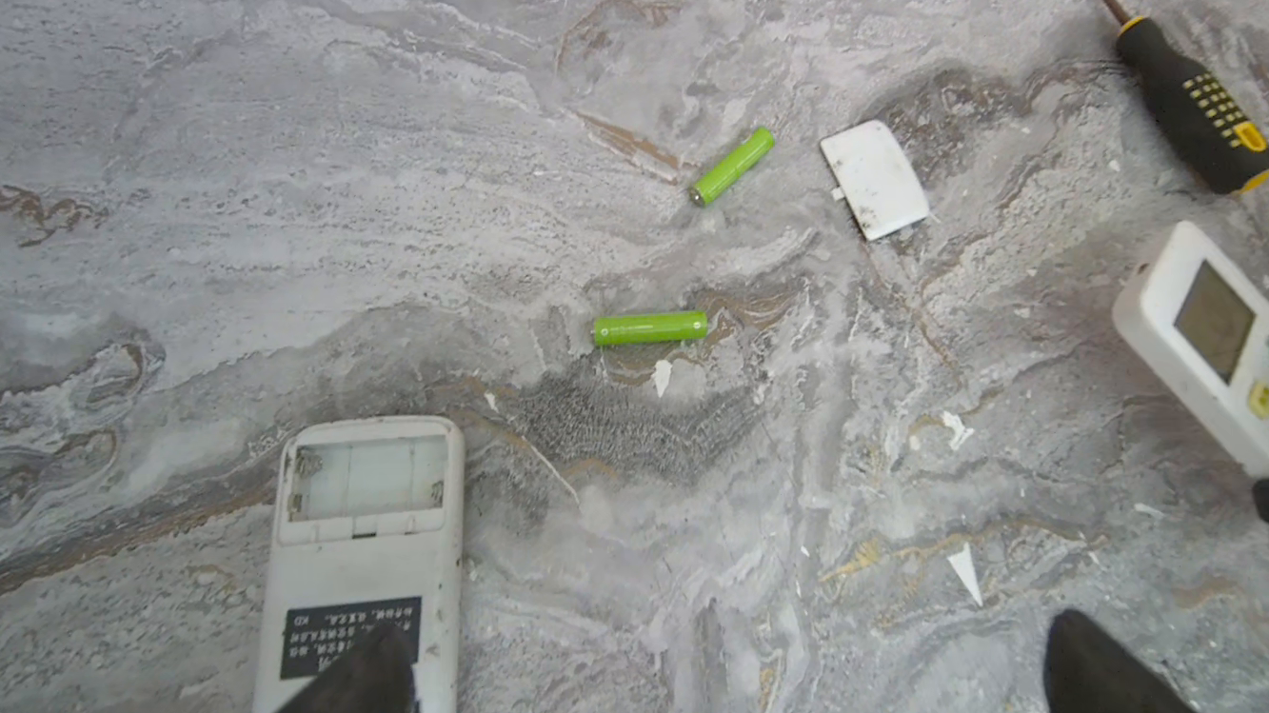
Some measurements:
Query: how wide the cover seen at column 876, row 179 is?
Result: I'd estimate 0.035 m.
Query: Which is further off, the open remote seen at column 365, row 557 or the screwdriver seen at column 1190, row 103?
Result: The screwdriver is more distant.
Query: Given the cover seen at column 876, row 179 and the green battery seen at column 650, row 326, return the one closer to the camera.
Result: The nearer one is the green battery.
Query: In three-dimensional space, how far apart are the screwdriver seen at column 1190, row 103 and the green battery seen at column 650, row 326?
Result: Best guess: 0.273 m.
